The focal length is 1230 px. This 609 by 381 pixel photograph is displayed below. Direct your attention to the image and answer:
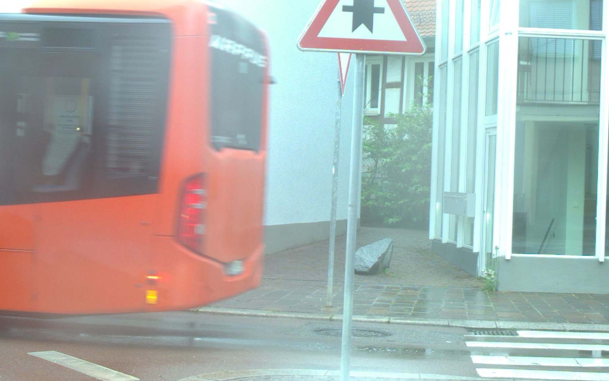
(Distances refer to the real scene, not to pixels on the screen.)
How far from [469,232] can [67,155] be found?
8954 mm

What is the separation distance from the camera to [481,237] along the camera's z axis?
61.3 feet

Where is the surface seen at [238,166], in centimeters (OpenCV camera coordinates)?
(-54, -20, 1015)

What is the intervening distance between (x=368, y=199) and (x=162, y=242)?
1451cm

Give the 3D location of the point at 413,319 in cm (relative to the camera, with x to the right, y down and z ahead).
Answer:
(121, 143, 1381)

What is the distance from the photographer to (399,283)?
16.9 metres

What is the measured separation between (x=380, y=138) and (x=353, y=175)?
6189 millimetres

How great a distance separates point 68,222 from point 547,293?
779 centimetres

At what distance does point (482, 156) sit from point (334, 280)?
3234mm

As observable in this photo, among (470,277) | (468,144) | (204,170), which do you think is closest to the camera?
(204,170)

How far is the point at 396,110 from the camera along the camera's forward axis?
29.1 metres

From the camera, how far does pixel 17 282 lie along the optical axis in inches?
414

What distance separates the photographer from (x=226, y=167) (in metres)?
10.1

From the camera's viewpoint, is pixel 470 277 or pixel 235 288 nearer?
pixel 235 288

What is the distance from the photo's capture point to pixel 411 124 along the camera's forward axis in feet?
89.0

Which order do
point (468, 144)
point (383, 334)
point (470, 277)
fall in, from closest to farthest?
point (383, 334), point (470, 277), point (468, 144)

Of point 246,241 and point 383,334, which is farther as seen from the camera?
point 383,334

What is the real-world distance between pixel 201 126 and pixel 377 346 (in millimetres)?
2793

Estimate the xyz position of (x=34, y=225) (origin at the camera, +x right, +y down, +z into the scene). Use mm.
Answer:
(-2297, 299, 10486)

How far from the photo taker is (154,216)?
10.3 meters

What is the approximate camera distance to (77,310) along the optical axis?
10.4 m

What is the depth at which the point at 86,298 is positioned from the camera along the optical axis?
34.0ft
